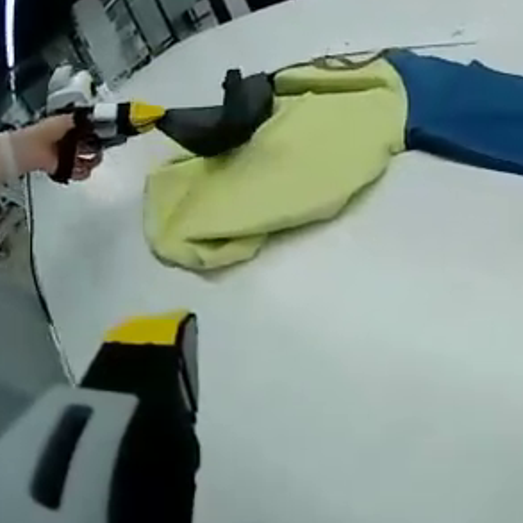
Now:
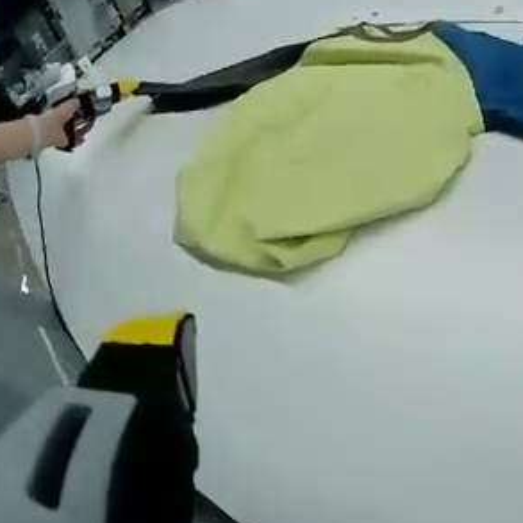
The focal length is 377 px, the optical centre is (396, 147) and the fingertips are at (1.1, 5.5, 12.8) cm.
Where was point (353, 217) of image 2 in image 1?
[267, 224]
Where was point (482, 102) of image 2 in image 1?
[409, 122]
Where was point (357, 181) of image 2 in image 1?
[280, 194]
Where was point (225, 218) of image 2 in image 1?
[180, 222]
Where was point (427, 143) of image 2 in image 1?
[351, 161]
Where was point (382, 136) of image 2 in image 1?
[314, 155]
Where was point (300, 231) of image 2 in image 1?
[223, 233]
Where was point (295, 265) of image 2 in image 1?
[215, 264]
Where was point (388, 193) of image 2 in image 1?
[302, 205]
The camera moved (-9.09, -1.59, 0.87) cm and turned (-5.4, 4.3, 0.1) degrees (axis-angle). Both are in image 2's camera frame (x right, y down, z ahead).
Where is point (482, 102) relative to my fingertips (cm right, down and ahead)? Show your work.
Match in image 1: (409, 122)
Lens distortion: small
Corrected for the turn = (409, 122) rotated by (5.4, -4.3, -0.1) degrees = (381, 86)
Parallax in x = 381 - 482 = -101 px
Pixels from centre = 381 - 396 = -15 px
Depth = (focal length · move right - pixels from centre · move ahead) / parallax = (377 · (-9.09) - (-15) · 0.87) / (-101) = (-3426.93 - (-13.05)) / (-101) = -3413.88 / (-101) = 33.8 cm
Right of the camera ≈ 7.9 cm
Down from the camera ≈ -4.1 cm
From the fingertips = (right, down, depth) - fingertips = (7.9, -4.1, 33.8) - (1.1, 5.5, 12.8) = (6.8, -9.6, 21.0) cm
If I closed now, would that point be between the fingertips? no
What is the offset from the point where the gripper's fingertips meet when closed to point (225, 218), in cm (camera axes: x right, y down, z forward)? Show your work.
Match in image 1: (180, 222)
Lens distortion: too large to triangulate
Estimated depth ≈ 30.1 cm
Right of the camera ≈ -15.0 cm
Down from the camera ≈ 6.2 cm
From the fingertips = (right, down, depth) - fingertips = (-15.0, 6.2, 30.1) - (1.1, 5.5, 12.8) = (-16.1, 0.7, 17.3) cm
If I closed now, would that point be between the fingertips? no
